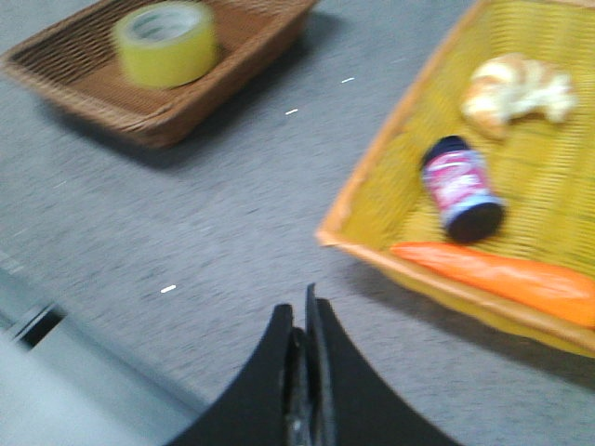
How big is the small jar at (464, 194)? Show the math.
Real size ≈ 8.6 cm
Edge pixels: (440, 140), (483, 237)
Size in pixels = sqrt((483 - 440)^2 + (237 - 140)^2) = 106 px
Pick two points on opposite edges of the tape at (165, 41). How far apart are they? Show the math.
Real size ≈ 11.2 cm
Edge pixels: (118, 56), (214, 32)
Size in pixels = sqrt((214 - 118)^2 + (56 - 32)^2) = 99 px
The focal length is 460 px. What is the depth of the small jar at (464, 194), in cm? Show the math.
Distance = focal length * real size / size in pixels = 460 * 8.6 / 106 = 37.3 cm
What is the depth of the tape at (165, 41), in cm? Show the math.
Distance = focal length * real size / size in pixels = 460 * 11.2 / 99 = 52.0 cm
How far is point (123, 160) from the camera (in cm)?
47.7
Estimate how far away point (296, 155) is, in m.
0.47
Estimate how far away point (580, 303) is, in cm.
28.9
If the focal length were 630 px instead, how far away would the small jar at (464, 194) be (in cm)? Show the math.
Distance = focal length * real size / size in pixels = 630 * 8.6 / 106 = 51.1 cm
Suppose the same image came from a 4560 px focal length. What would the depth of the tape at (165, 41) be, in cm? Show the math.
Distance = focal length * real size / size in pixels = 4560 * 11.2 / 99 = 515.9 cm
